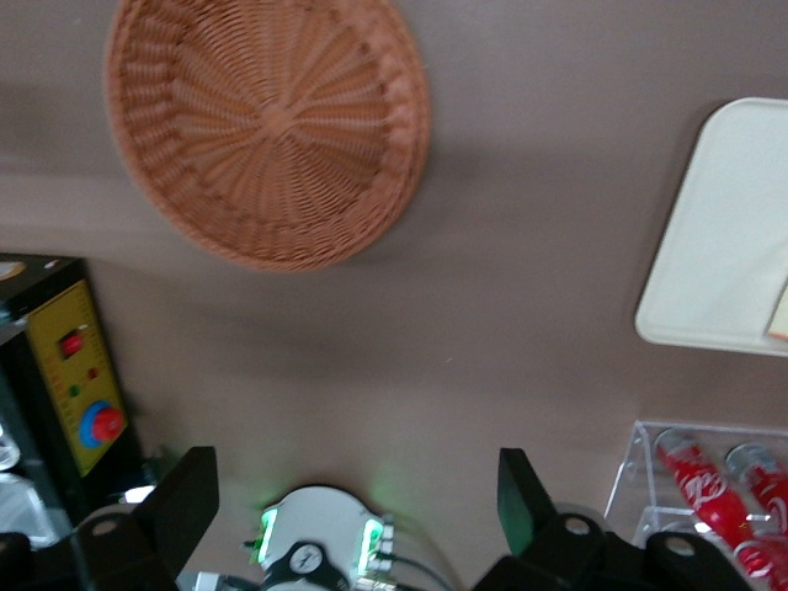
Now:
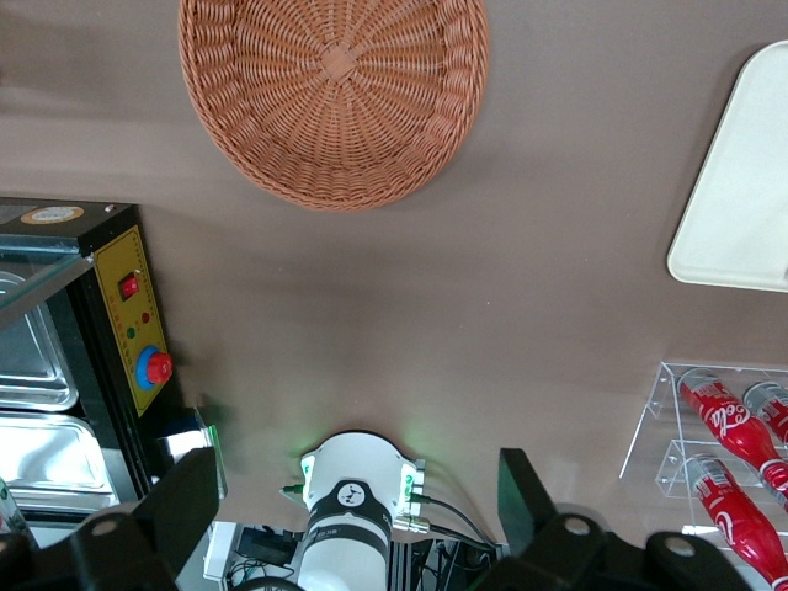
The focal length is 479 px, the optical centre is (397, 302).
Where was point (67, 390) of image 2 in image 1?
[8, 450]
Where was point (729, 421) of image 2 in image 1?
[704, 493]
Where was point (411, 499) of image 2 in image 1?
[377, 557]
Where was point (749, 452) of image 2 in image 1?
[723, 529]
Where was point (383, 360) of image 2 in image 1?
[343, 414]
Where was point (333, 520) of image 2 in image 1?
[285, 586]
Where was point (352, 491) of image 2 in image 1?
[308, 554]
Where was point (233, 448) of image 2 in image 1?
hidden
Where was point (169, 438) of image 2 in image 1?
[121, 494]
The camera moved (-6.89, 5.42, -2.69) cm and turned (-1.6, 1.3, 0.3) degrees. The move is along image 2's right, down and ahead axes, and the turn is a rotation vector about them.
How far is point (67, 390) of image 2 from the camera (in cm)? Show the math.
Same point in image 1: (8, 450)
Lens distortion: small
Without the rotation = (8, 450) rotated by (1.6, -1.3, -0.3) degrees = (-6, 440)
Shift in x = -6 − 67 = -73 px
Pixels from centre = -6 − 397 = -403 px
Depth = (focal length × move right − pixels from centre × move ahead) ÷ shift = (479 × (-6.89) − (-403) × (-2.69)) ÷ (-73) = (-3300.31 − 1084.07) ÷ (-73) = -4384.38 ÷ (-73) = 60.1 cm
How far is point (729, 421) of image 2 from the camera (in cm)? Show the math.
Same point in image 1: (704, 493)
Lens distortion: small
Without the rotation = (704, 493) rotated by (1.6, -1.3, -0.3) degrees = (687, 474)
Shift in y = 474 − 421 = 53 px
Pixels from centre = 474 − 302 = 172 px
Depth = (focal length × move down − pixels from centre × move ahead) ÷ shift = (479 × 5.42 − 172 × (-2.69)) ÷ 53 = (2596.18 − (-462.68)) ÷ 53 = 3058.86 ÷ 53 = 57.7 cm
